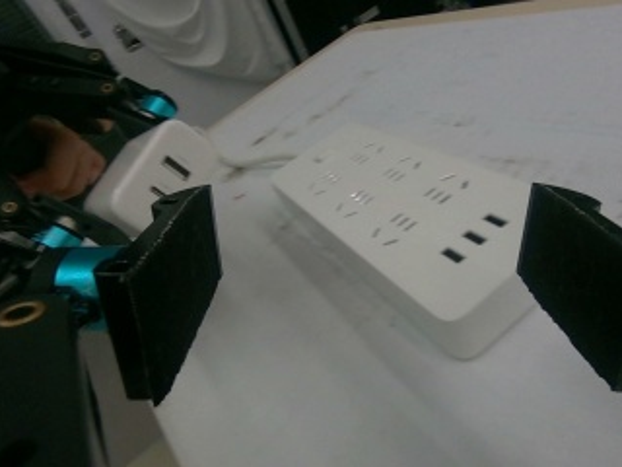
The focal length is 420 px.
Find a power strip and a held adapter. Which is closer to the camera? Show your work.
Power strip: at (399, 234), depth ≈ 22.2 cm
Held adapter: at (154, 170), depth ≈ 16.6 cm
Compare the depths: 16.6 < 22.2
Answer: held adapter
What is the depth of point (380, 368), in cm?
20.3
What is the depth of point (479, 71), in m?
0.397
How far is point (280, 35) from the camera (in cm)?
188.8
